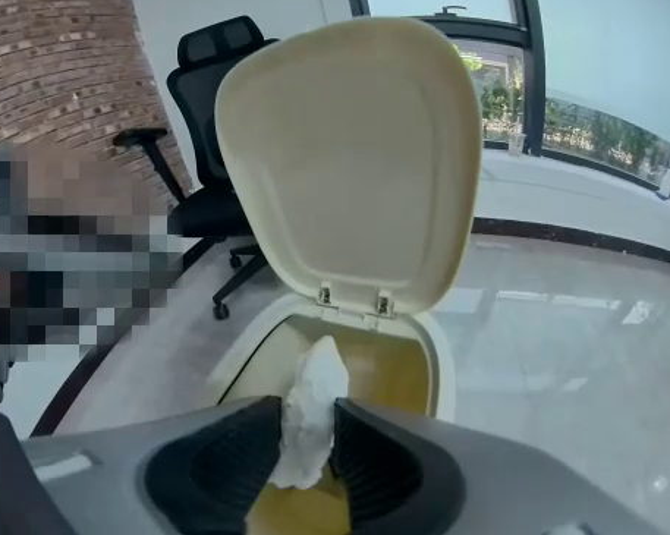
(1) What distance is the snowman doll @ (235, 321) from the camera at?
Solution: can't see any snowman doll
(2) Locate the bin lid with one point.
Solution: (351, 164)
